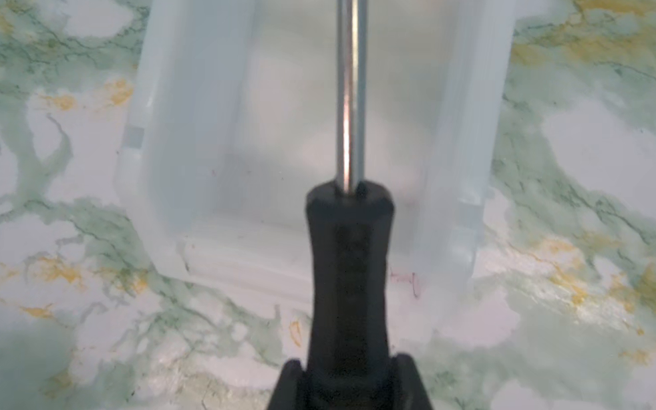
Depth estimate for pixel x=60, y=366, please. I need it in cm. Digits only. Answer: 24.7
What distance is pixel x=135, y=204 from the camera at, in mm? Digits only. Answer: 156
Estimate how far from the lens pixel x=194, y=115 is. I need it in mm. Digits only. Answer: 175
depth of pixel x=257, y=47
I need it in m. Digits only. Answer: 0.219
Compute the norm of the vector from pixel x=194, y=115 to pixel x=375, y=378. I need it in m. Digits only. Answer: 0.126
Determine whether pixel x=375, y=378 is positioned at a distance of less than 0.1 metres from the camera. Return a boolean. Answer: True
